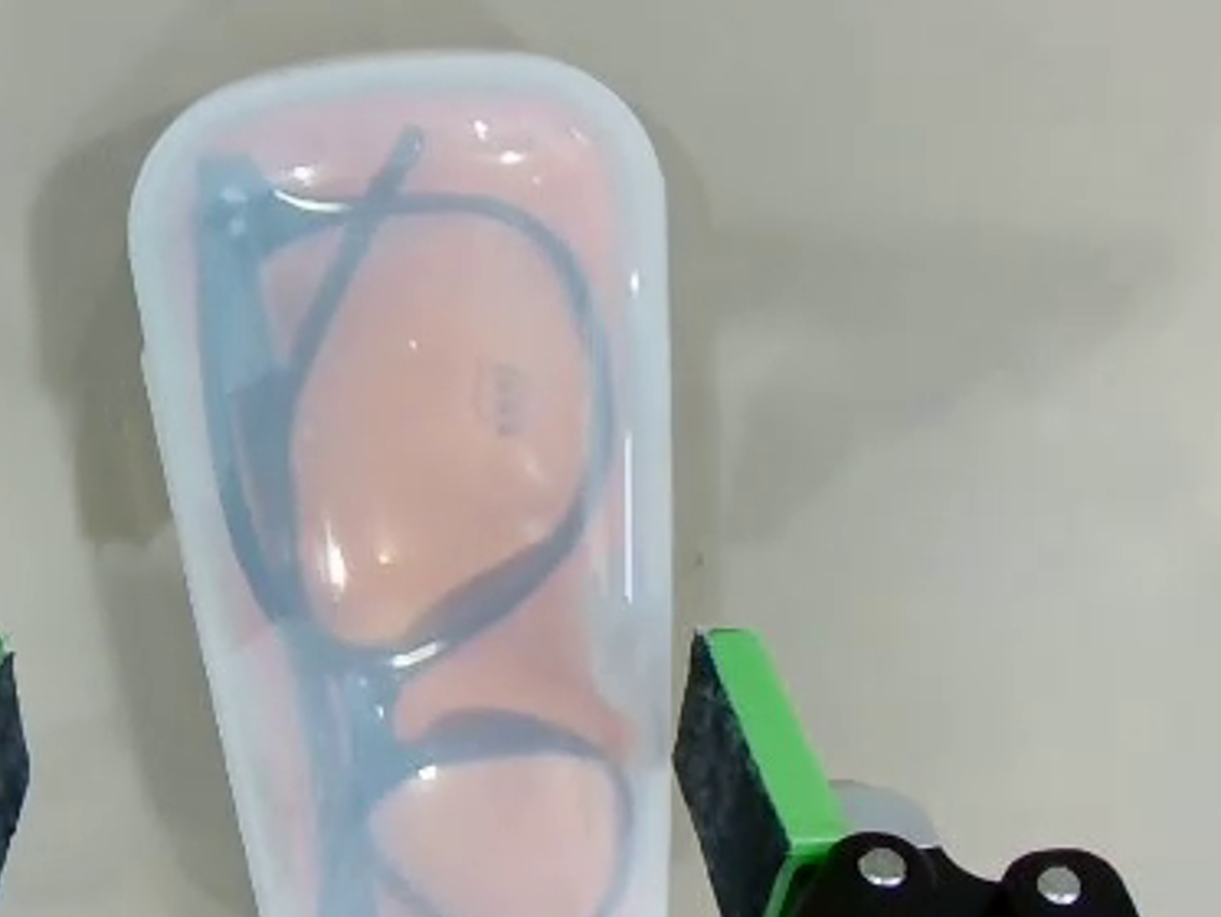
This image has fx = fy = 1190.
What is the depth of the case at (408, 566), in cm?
16.8
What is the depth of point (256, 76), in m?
0.148
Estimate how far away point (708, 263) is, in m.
0.160
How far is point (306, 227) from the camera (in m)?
0.146
